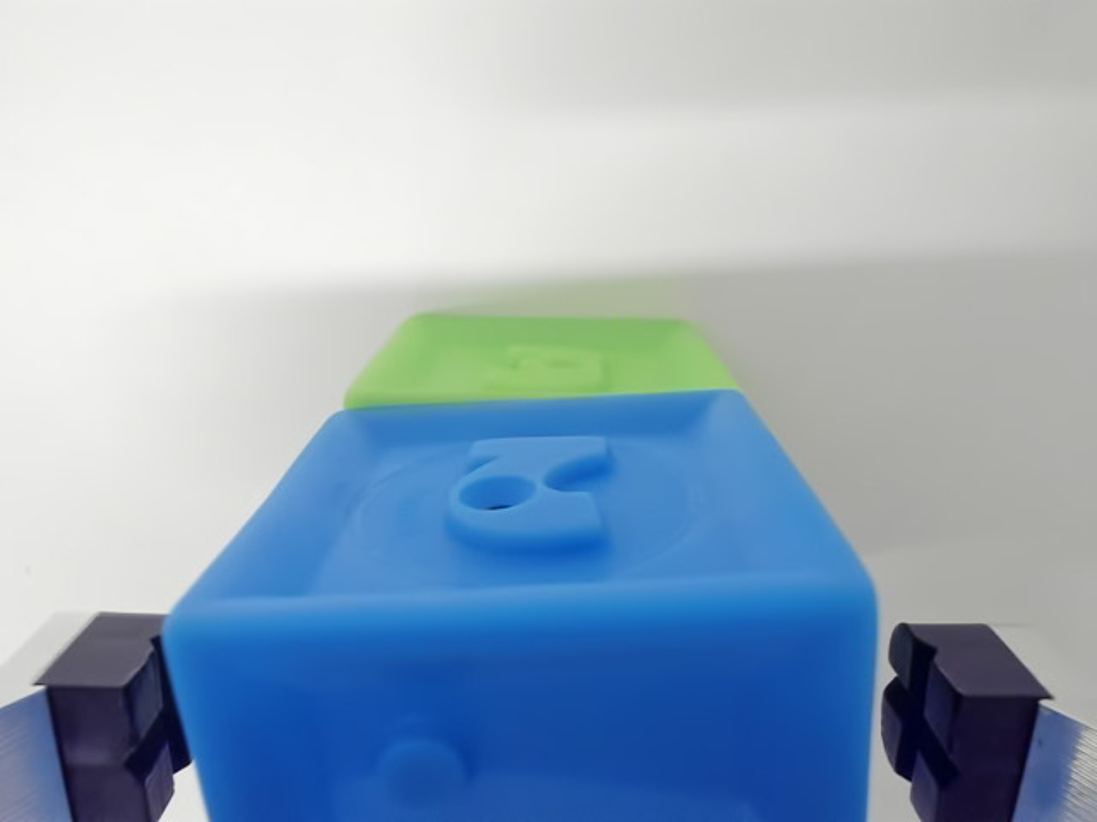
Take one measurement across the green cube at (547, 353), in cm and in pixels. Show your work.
Real size ≈ 5.8 cm
Opposite edges: (370, 362), (706, 345)
Apparent size = √((706 − 370)² + (362 − 345)²) = 336 px
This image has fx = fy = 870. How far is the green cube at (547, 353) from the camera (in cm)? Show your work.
Depth = focal length × real size ÷ apparent size = 870 × 5.8 ÷ 336 = 15.0 cm
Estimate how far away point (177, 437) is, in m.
0.168
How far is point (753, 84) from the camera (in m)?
0.149
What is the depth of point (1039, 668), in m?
0.101
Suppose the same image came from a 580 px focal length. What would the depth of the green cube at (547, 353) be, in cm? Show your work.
Depth = focal length × real size ÷ apparent size = 580 × 5.8 ÷ 336 = 10.0 cm
